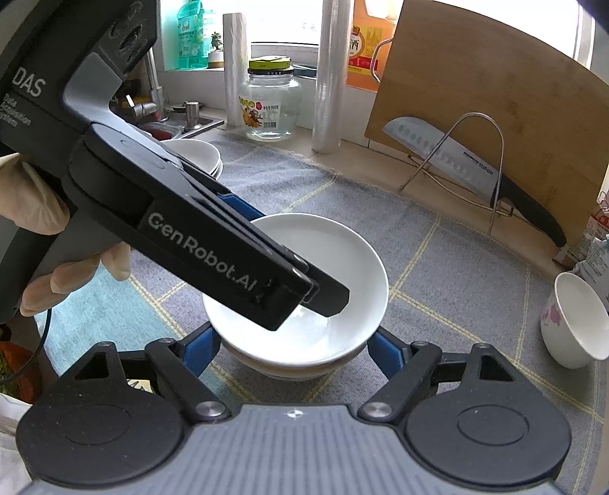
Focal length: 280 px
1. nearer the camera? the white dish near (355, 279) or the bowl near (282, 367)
The bowl
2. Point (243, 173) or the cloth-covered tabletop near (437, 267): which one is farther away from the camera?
Point (243, 173)
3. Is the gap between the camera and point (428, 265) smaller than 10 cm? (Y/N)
N
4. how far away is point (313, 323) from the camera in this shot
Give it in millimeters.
Approximately 168 mm
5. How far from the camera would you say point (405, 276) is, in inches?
Approximately 11 in
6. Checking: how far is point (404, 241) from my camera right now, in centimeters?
Approximately 30 cm
